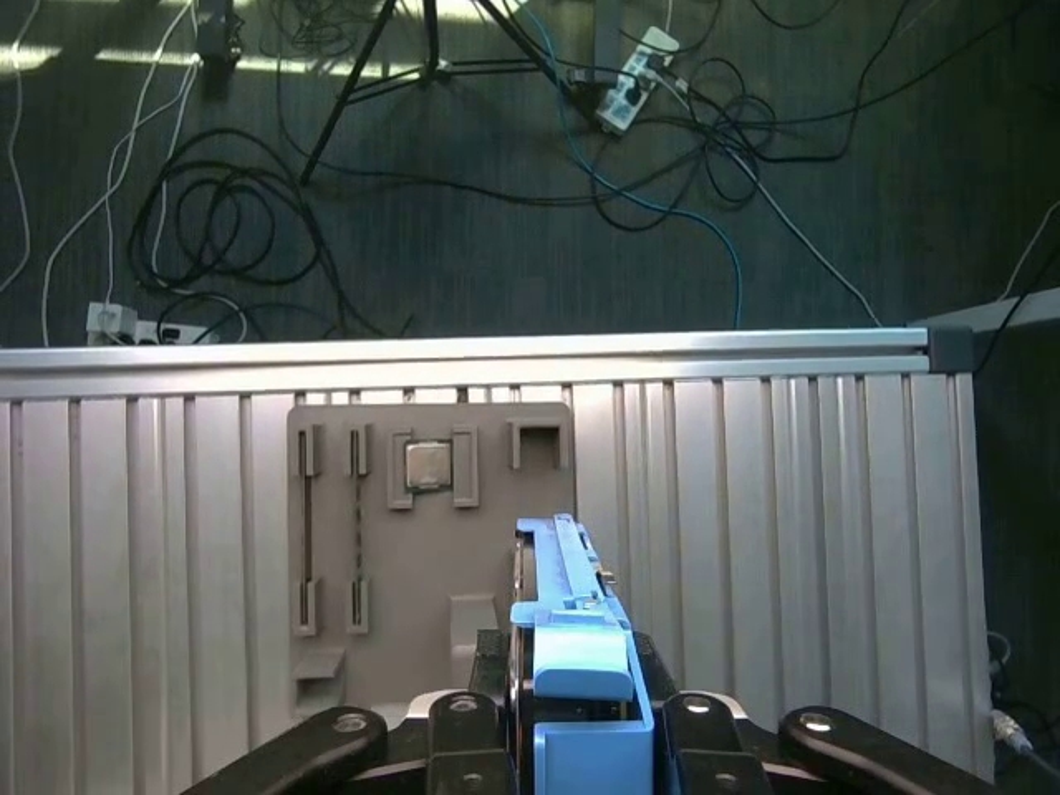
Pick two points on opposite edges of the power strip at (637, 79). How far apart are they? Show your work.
Physical span ≈ 25.3 cm
Endpoints: (605, 130), (667, 33)
Span in pixels = √((667 - 605)² + (130 - 33)²) = 115 px
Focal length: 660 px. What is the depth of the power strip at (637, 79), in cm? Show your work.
Distance = focal length · physical span / span in pixels = 660 · 25.3 / 115 = 145.2 cm
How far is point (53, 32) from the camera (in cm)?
128.8
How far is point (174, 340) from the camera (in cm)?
126.6
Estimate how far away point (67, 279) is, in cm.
128.2
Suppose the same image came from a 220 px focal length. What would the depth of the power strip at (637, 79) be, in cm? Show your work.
Distance = focal length · physical span / span in pixels = 220 · 25.3 / 115 = 48.4 cm
